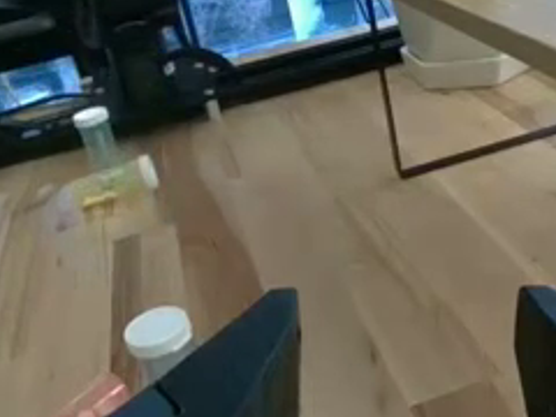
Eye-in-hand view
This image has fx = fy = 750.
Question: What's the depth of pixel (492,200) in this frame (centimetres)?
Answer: Roughly 46.5 centimetres from the viewpoint.

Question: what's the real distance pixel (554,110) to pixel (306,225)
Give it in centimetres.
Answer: approx 22.7 centimetres

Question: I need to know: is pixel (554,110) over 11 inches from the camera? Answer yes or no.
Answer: Yes.

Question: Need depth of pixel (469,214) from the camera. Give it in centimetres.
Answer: Approximately 45.8 centimetres.

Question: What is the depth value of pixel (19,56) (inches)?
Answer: 41.5 inches, roughly.

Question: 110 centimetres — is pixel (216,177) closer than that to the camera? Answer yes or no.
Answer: Yes.

